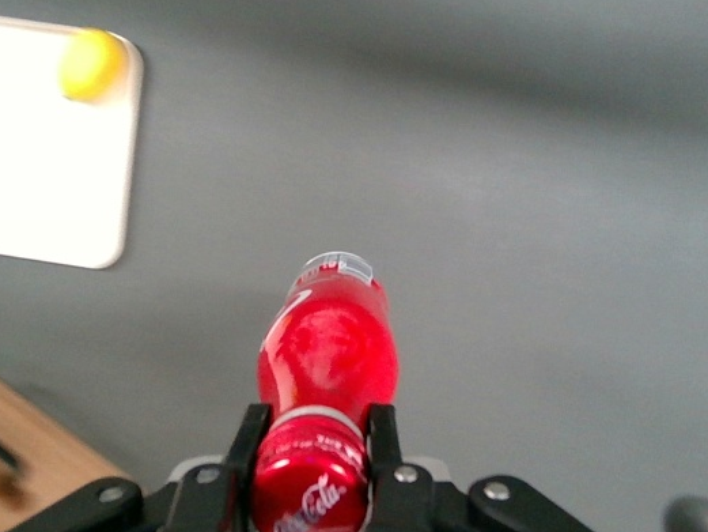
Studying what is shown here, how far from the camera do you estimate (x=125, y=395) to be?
0.615m

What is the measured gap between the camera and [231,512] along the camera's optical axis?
0.105 meters

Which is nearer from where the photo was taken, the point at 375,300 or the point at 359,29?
the point at 375,300

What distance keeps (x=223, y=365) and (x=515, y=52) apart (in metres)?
0.491

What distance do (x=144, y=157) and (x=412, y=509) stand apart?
583 mm

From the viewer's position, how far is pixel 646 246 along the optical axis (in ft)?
1.978

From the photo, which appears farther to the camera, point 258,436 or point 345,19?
point 345,19

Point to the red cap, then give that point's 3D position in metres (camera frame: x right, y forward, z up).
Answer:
(310, 490), at (-0.009, 0.113, -0.048)

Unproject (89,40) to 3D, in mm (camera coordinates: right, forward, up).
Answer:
(-283, 546, 242)

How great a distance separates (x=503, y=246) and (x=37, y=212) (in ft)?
1.775

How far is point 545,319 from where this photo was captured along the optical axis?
60.9cm

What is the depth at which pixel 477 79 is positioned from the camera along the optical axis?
0.589 m

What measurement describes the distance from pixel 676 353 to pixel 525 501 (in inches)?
24.36

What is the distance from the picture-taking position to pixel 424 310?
0.608 m

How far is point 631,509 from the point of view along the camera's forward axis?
0.625 metres

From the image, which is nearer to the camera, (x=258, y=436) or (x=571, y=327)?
(x=258, y=436)

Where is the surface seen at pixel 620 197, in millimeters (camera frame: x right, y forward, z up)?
(304, 599, 78)

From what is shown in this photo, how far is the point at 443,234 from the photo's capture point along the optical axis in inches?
23.68
